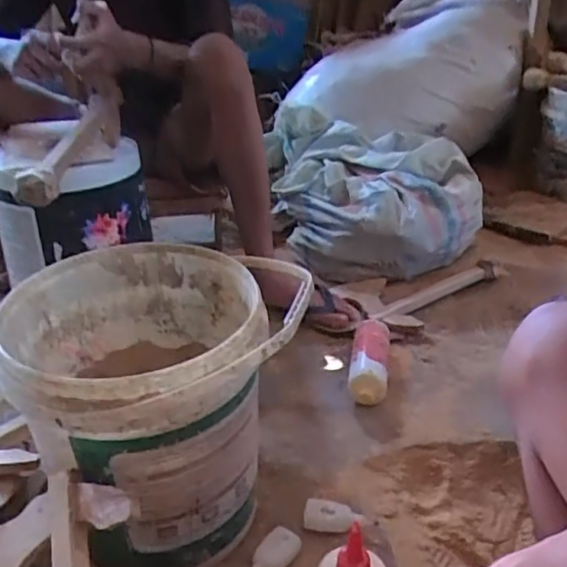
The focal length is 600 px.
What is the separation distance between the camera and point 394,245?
1.332 metres

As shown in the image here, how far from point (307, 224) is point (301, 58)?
3.867 feet

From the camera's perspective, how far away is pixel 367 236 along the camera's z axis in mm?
1346

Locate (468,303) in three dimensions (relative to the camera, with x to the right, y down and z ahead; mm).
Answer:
(406, 44, 1304)

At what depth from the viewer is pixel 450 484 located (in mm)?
895

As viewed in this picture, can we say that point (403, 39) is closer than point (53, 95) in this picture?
No

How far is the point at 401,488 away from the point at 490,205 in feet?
3.296

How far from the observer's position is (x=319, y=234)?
1404mm

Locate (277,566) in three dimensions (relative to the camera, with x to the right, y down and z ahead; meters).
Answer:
(-0.008, 0.352, 0.740)

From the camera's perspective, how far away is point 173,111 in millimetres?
1299

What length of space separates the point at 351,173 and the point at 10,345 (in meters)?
0.959

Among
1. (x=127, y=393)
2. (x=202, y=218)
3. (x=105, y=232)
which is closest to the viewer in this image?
(x=127, y=393)

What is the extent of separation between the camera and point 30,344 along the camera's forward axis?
0.714 meters

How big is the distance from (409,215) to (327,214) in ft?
0.613

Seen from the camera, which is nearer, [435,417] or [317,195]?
[435,417]

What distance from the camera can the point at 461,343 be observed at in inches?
46.35

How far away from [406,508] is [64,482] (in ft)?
1.603

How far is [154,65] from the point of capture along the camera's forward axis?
3.498 feet

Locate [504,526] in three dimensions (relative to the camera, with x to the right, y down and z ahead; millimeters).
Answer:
(320, 352, 861)

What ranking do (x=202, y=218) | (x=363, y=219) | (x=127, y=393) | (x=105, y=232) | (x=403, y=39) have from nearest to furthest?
1. (x=127, y=393)
2. (x=105, y=232)
3. (x=363, y=219)
4. (x=202, y=218)
5. (x=403, y=39)

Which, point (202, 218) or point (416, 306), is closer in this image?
point (416, 306)

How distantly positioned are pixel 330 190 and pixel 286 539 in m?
0.859

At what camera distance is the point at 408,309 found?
1.251 metres
